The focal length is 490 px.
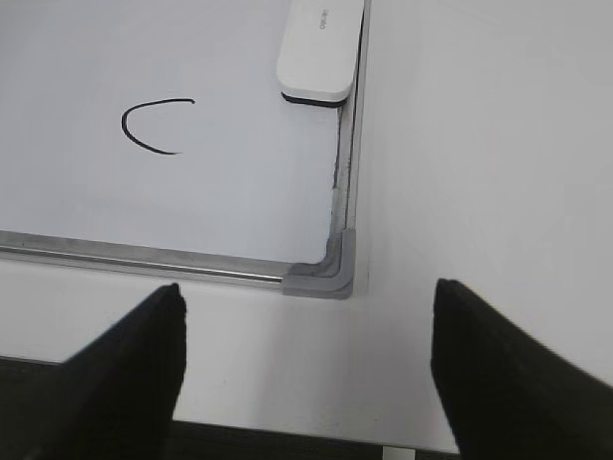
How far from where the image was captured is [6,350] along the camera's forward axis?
0.31m

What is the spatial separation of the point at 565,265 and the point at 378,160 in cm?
15.1

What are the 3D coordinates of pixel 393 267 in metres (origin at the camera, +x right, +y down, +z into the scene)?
(0.060, 0.026, 0.335)

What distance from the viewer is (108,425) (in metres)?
0.08

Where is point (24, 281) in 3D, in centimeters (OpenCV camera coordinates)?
(-18.5, 3.3, 32.7)

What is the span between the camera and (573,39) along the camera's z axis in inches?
17.06

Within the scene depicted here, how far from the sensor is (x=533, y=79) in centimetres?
41.1

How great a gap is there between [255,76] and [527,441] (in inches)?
14.51

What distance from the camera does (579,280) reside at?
1.093 ft

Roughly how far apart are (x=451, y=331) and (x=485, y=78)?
36.0 cm

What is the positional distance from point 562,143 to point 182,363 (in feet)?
1.20

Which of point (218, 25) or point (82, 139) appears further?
point (218, 25)

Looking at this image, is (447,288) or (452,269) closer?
(447,288)

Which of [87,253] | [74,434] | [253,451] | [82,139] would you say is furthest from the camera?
[82,139]

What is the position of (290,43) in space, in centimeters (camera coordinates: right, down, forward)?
(-1.3, -15.0, 38.7)

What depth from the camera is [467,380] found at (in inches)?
3.95

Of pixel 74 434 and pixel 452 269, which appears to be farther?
pixel 452 269

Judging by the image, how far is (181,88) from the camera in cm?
39.3

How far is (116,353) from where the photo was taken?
0.09 m

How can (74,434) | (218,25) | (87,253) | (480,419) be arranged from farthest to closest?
(218,25) > (87,253) > (480,419) > (74,434)

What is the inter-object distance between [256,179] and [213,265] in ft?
0.24

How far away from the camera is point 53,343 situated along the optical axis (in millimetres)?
309

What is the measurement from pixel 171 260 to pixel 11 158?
150mm
